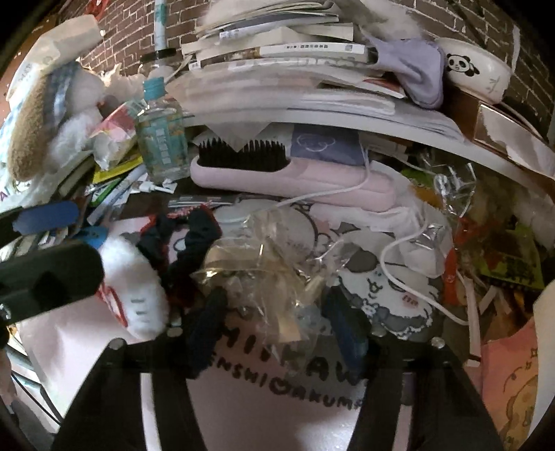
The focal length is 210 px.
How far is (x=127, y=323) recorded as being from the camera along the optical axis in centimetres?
8.2

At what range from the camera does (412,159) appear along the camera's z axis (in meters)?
0.21

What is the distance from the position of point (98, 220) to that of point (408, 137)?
12.07 inches

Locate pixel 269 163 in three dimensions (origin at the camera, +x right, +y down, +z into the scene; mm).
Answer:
(-7, -59, 171)

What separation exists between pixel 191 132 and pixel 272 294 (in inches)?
7.98

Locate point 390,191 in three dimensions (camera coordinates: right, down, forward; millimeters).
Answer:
(99, -38, 166)

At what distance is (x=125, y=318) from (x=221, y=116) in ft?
0.65

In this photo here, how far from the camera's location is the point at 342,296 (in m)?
0.10

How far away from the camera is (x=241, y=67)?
0.555 feet

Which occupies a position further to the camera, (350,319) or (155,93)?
(155,93)

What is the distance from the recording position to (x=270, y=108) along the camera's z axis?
0.17 meters

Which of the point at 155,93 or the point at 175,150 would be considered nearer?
the point at 155,93

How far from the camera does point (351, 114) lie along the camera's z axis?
155 millimetres

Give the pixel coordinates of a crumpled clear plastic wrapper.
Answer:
[256, 267]

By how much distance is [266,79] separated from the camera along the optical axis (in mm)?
179

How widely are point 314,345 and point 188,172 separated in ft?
0.66

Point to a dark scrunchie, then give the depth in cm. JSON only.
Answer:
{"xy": [194, 239], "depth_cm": 13.0}

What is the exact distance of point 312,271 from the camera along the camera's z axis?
0.14 metres

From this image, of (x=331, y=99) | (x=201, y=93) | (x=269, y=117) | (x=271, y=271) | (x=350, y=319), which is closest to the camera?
(x=350, y=319)
